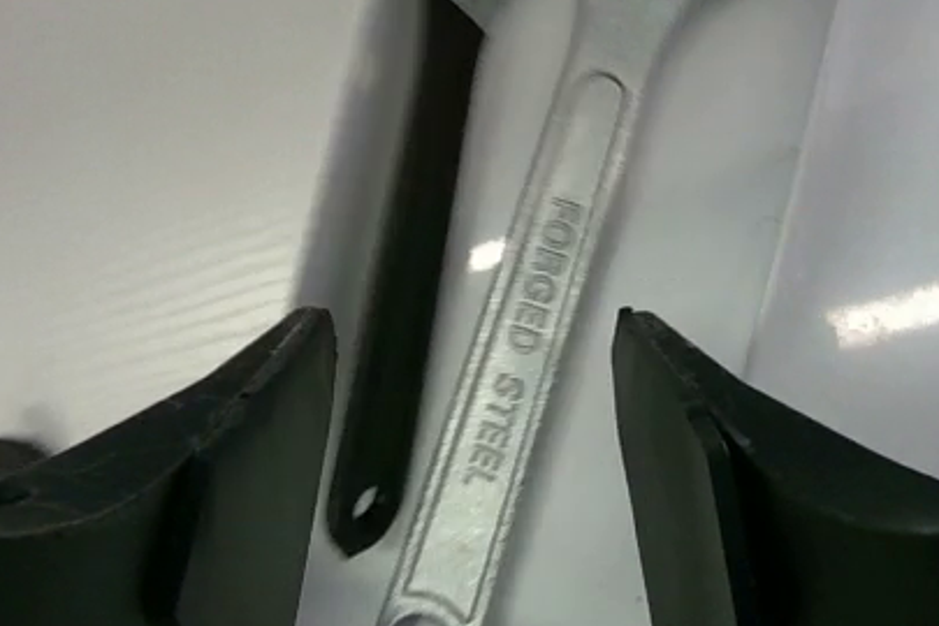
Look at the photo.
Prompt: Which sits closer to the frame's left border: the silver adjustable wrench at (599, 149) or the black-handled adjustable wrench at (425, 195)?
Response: The black-handled adjustable wrench

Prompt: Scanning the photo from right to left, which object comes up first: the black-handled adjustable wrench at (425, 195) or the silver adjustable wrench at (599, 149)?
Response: The silver adjustable wrench

